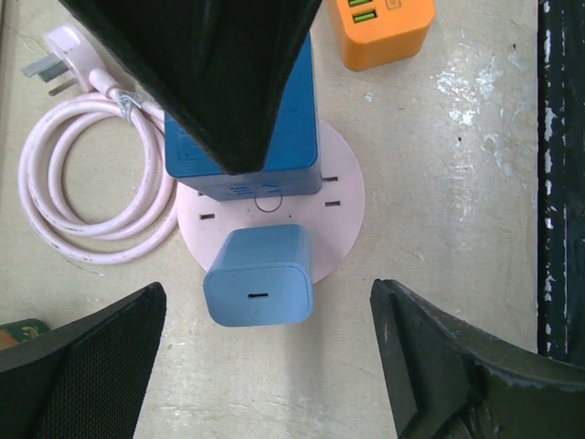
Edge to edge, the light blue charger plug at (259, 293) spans 0.04 m.
